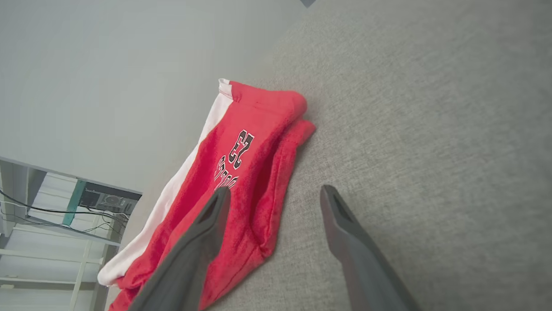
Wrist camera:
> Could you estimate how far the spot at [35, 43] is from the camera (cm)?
49.0 centimetres.
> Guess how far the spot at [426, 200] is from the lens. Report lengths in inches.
3.4 inches.
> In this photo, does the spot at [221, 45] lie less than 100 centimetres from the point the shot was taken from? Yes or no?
Yes.
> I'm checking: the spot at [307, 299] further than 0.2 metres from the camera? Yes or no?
No.
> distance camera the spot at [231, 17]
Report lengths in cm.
50.1 centimetres.
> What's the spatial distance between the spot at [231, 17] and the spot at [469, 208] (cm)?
55.6 centimetres.
